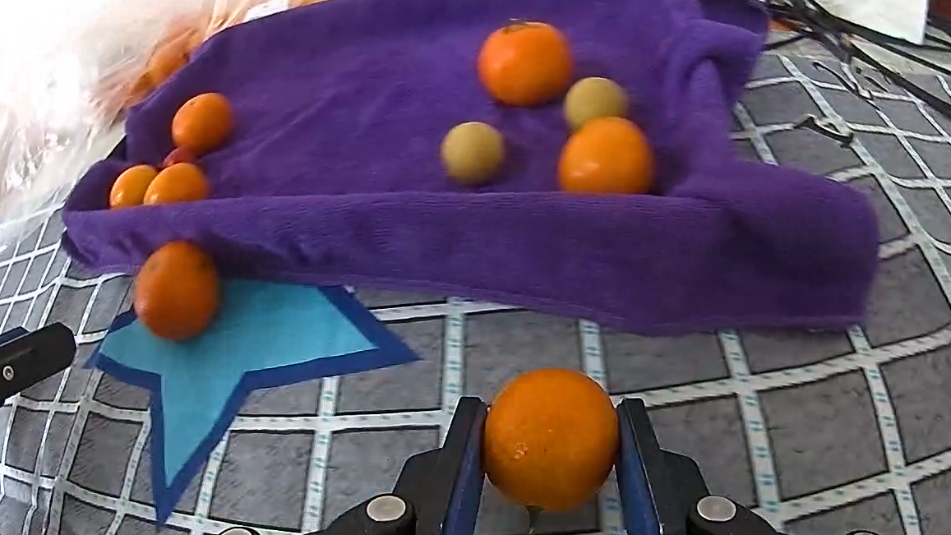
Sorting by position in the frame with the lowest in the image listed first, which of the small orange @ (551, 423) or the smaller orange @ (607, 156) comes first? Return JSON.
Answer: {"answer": "the small orange"}
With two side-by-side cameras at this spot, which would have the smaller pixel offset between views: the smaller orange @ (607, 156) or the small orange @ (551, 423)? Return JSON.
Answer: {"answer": "the smaller orange"}
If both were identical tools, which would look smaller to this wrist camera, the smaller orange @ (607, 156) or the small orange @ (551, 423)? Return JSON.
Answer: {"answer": "the smaller orange"}
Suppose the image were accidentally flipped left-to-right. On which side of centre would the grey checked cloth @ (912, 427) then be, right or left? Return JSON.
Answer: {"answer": "left"}
